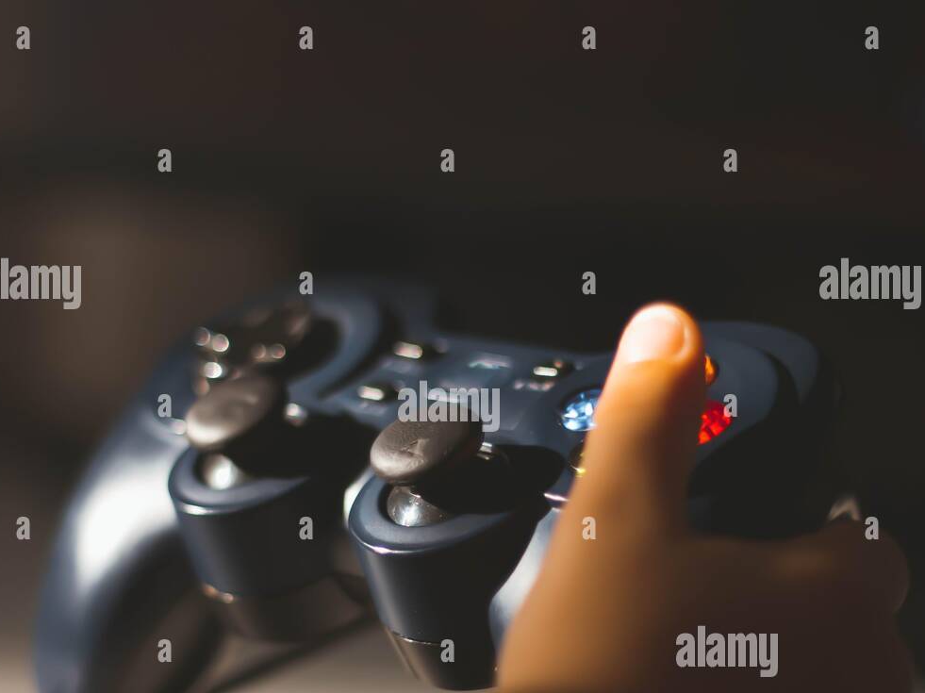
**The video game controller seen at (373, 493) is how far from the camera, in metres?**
Estimated at 0.251 m.

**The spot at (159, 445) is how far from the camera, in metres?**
Estimated at 0.302 m.

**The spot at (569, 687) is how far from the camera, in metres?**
Estimated at 0.246 m.

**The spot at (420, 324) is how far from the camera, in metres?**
Estimated at 0.300 m.

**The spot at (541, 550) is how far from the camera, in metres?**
Estimated at 0.241 m.

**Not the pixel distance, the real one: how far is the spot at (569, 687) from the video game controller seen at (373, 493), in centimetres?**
Around 4.6 cm, point to point.

